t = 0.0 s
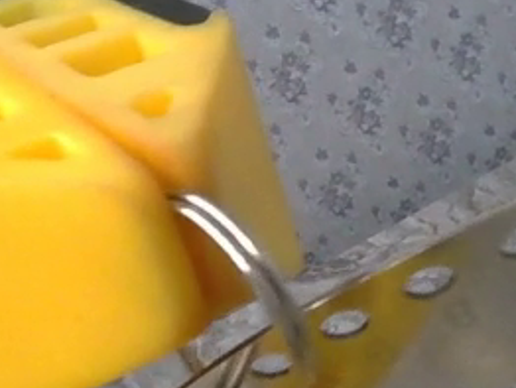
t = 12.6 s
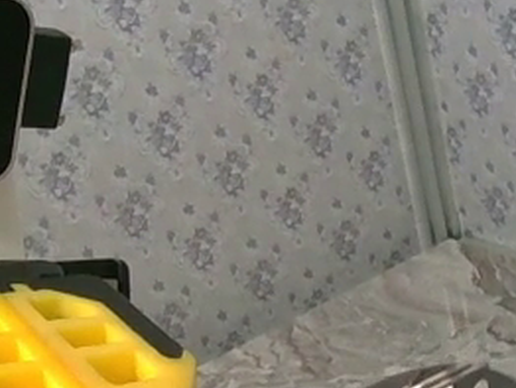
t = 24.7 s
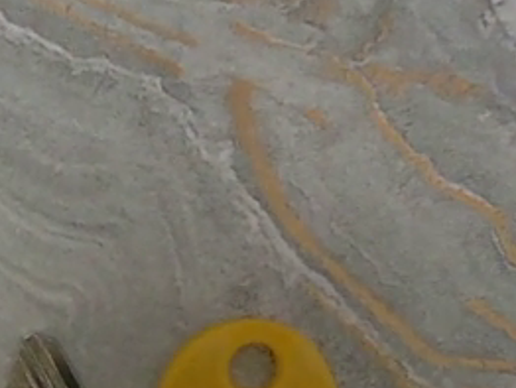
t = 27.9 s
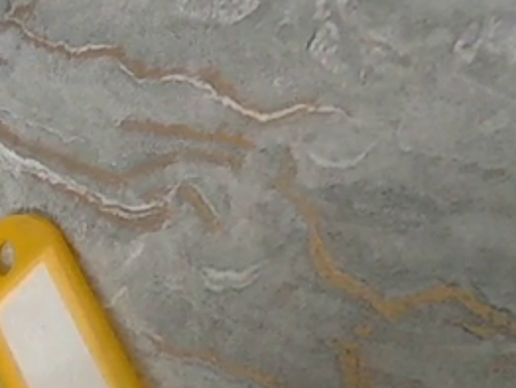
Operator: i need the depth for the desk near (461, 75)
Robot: 88 millimetres.
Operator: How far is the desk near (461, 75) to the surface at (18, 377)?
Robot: 76 millimetres.
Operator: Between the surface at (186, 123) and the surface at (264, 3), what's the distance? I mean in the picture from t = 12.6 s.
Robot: 151 millimetres.
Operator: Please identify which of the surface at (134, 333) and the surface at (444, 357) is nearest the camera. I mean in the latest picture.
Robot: The surface at (444, 357).
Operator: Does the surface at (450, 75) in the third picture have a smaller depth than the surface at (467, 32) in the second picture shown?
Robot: Yep.
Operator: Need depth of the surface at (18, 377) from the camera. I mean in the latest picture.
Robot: 113 millimetres.
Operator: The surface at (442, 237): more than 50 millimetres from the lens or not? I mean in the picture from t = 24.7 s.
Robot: Yep.
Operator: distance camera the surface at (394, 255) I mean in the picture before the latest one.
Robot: 95 millimetres.
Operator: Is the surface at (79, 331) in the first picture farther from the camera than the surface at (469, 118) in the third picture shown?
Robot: Nope.
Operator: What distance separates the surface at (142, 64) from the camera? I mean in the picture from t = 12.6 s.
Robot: 764 millimetres.
